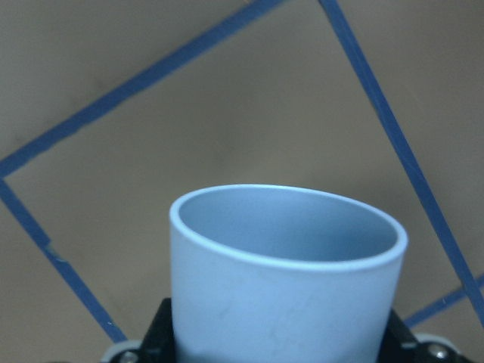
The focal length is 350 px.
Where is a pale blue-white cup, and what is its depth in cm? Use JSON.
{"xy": [286, 271], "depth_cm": 11.2}
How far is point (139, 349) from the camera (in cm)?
10.9
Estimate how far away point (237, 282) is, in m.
0.110
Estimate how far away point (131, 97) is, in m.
0.222
